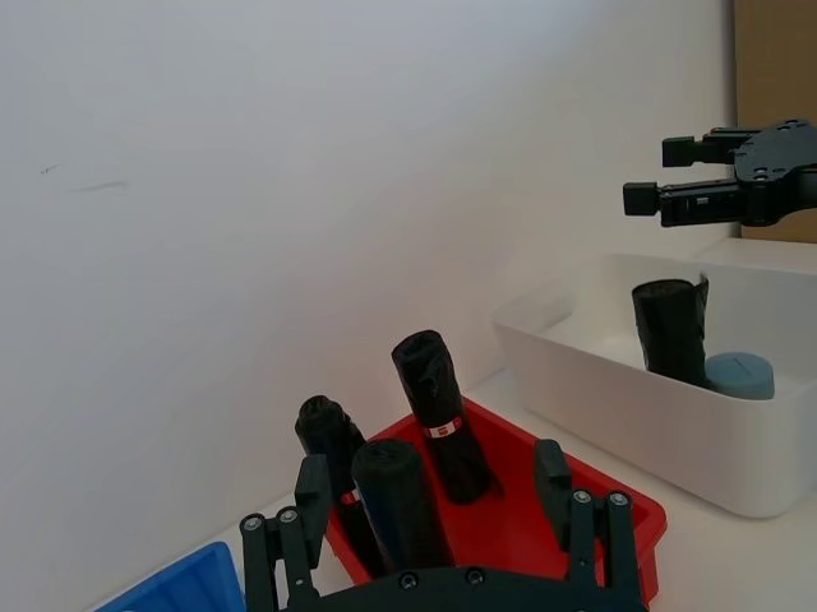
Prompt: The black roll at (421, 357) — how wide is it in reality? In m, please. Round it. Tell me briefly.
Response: 0.04m or so.

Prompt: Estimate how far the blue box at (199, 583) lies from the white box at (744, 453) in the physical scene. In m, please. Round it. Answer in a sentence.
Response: That's roughly 0.41m.

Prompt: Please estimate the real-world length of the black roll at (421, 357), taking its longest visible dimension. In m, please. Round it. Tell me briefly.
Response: Around 0.16m, longest side.

